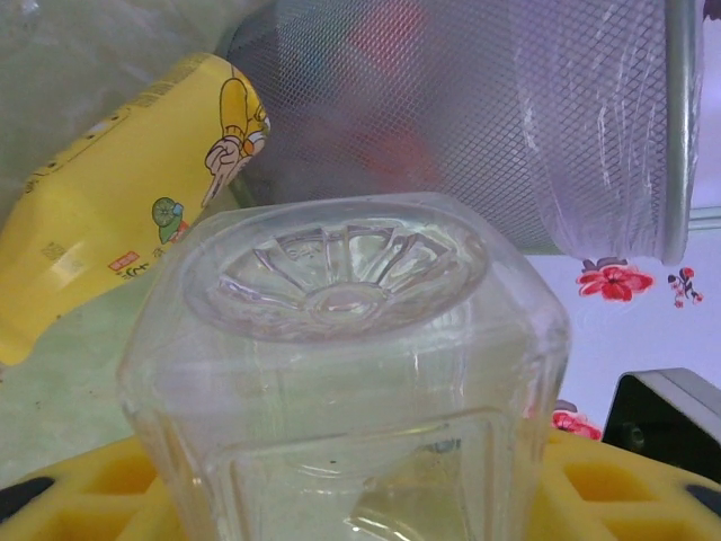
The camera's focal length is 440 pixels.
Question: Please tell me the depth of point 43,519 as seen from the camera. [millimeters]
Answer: ~53 mm

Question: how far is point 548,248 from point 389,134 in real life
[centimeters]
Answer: ~11.7 cm

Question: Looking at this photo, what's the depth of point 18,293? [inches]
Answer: ~7.2 in

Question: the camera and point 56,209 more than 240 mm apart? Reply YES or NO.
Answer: NO

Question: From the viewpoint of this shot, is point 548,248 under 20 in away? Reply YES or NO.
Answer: YES

